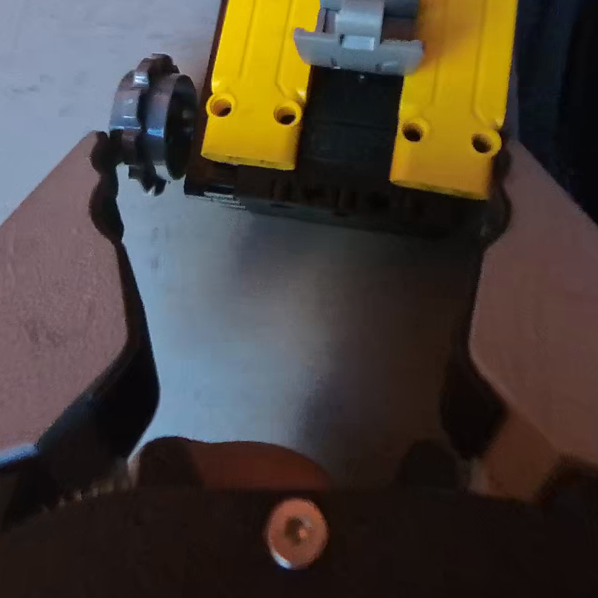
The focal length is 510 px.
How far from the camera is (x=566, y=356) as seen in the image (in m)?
0.075

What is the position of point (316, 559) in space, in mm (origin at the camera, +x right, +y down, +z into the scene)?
(2, 23, 56)

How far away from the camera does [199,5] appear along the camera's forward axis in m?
0.159

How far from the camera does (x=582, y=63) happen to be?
8.44 inches

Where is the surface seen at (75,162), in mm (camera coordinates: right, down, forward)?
(-49, -31, 109)

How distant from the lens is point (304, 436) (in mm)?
151

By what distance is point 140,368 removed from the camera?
0.251 feet

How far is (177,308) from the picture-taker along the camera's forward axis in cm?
15.9

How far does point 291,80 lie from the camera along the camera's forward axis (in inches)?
4.54

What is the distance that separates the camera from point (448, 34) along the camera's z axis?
112 mm

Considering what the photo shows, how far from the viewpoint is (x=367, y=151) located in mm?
120

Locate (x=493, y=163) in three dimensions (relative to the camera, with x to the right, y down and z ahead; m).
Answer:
(0.045, -0.032, 0.113)
